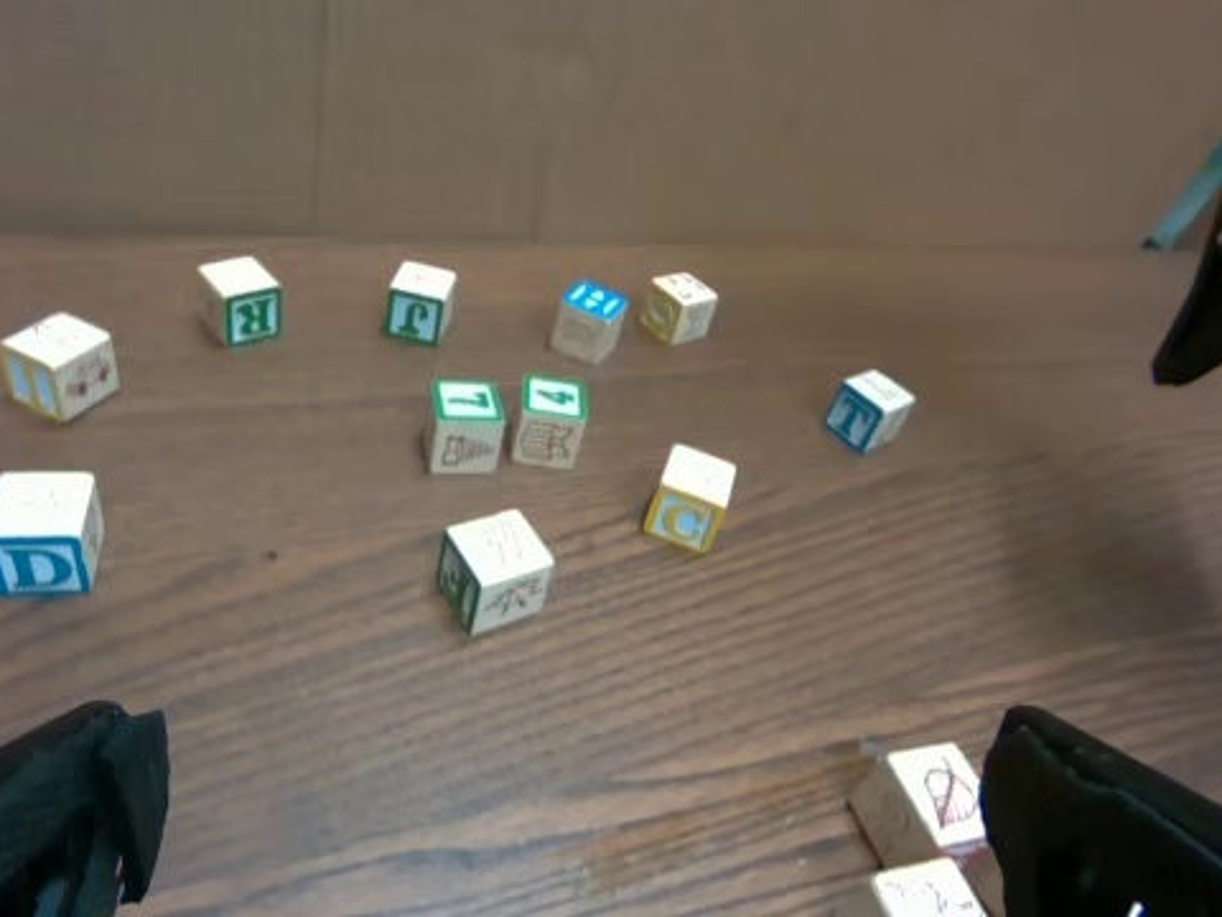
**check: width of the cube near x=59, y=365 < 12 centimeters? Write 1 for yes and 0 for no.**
1

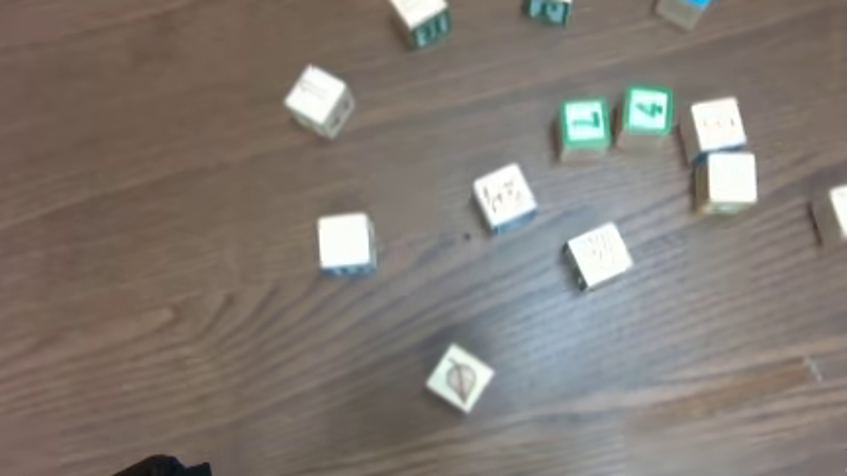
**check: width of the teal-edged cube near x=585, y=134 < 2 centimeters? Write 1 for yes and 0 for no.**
0

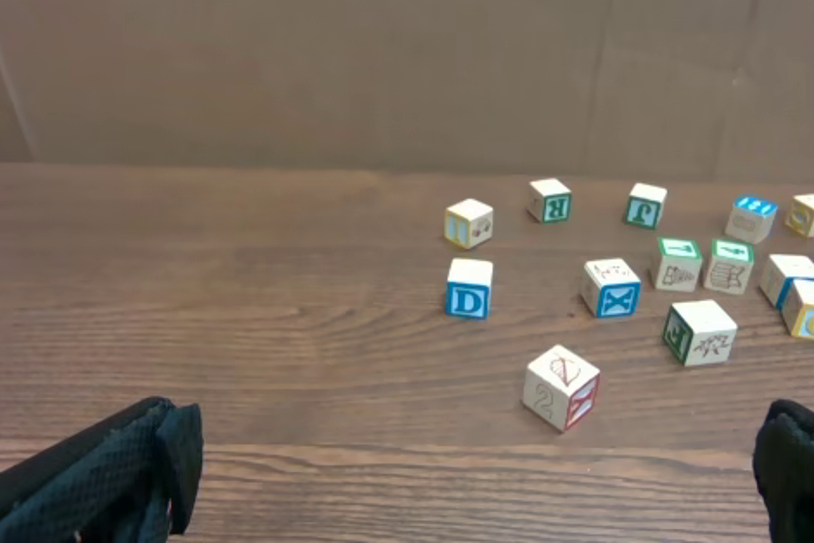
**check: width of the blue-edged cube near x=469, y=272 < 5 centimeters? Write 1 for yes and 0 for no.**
1

